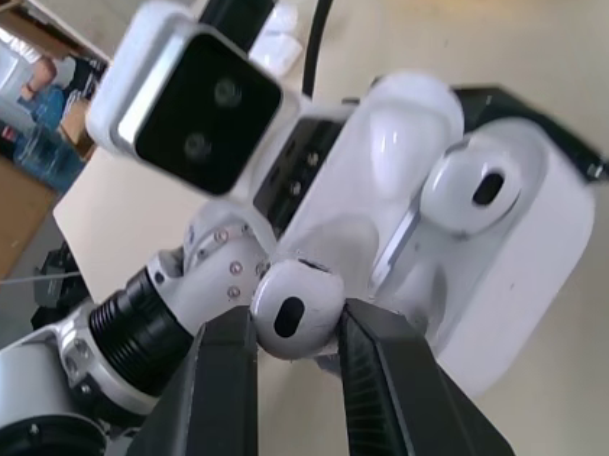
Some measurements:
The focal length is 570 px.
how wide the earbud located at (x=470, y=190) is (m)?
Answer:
approx. 0.019 m
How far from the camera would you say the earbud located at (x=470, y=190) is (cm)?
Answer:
approx. 12.0 cm
